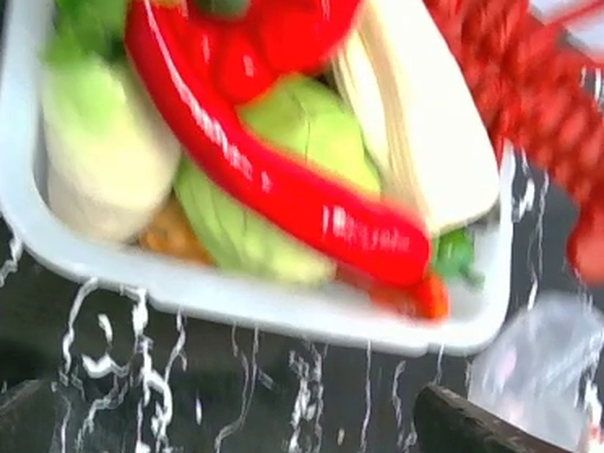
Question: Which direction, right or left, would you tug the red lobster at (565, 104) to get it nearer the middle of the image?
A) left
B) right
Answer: A) left

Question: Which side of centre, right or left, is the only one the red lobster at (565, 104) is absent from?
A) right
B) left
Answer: B) left

